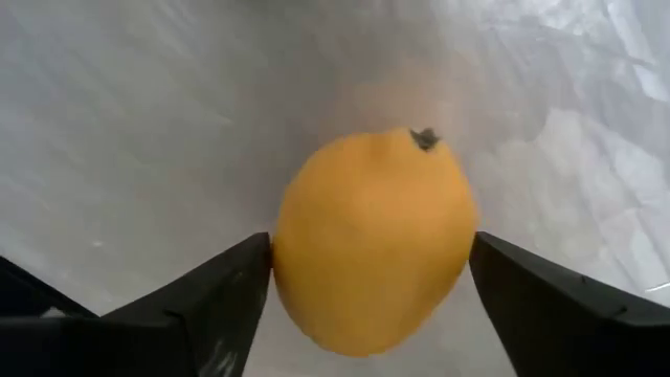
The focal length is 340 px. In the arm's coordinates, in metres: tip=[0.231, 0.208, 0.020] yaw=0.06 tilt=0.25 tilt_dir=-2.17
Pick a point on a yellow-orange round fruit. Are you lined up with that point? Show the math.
Yellow-orange round fruit: at (373, 241)
Where the gripper would land: (372, 249)
Gap right in the image ≈ 0.001 m
Gap up in the image ≈ 0.014 m
Image right, in the arm's axes = (cos(yaw), sin(yaw)) = (cos(0.06), sin(0.06)) = (0.998, 0.060)
Image up, in the arm's axes = (-sin(yaw), cos(yaw)) = (-0.060, 0.998)
Move = gap right · image right + gap up · image up = 0.001 · (0.998, 0.060) + 0.014 · (-0.060, 0.998) = (0.000, 0.014) m
Goal = tip + move = (0.231, 0.208) + (0.000, 0.014) = (0.231, 0.222) m
Distance to move = √(0.000² + 0.014²) = 0.014 m
Lined up (within 0.02 m)? 0.014 < 0.02, so yes
